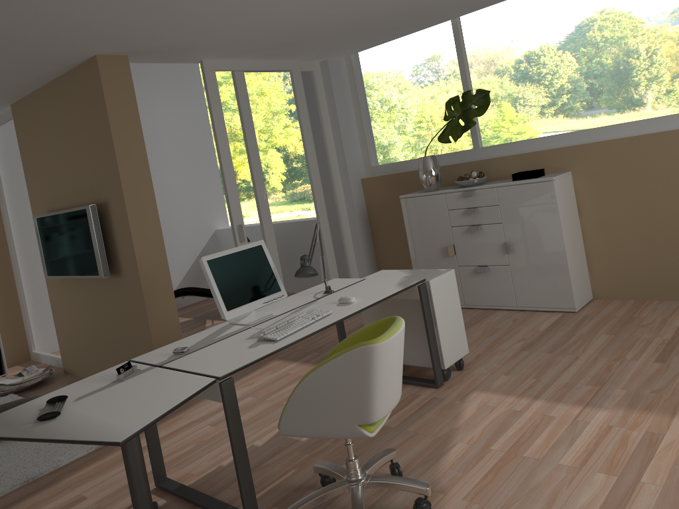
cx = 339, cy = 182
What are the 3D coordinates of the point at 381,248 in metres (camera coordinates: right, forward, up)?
(0.46, 6.35, -0.72)

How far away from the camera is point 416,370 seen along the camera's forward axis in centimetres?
403

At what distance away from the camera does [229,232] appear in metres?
8.14

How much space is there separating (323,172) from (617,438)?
397 centimetres

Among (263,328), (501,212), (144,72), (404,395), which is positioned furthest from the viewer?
(144,72)

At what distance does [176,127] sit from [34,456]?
5057mm

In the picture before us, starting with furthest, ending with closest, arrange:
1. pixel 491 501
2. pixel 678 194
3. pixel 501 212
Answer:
pixel 501 212, pixel 678 194, pixel 491 501

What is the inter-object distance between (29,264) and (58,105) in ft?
6.91

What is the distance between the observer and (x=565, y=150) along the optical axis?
16.0 ft

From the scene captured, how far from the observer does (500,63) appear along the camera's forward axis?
17.2 feet

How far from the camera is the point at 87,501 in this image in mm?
3065

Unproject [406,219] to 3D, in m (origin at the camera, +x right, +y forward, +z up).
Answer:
(0.65, 5.60, -0.35)

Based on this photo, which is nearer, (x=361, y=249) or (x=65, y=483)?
(x=65, y=483)

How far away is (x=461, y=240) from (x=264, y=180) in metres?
1.90

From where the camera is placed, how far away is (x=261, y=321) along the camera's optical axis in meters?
3.36

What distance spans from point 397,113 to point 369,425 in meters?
4.15

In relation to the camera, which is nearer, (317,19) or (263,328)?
(263,328)

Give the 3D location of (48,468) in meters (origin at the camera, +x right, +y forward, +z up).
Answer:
(-1.75, 3.50, -1.72)

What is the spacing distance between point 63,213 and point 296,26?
8.06 ft

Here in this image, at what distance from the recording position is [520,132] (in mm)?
5219

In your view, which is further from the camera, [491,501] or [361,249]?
[361,249]

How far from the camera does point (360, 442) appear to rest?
10.4 ft

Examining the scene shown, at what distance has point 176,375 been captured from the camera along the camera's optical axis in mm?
2645
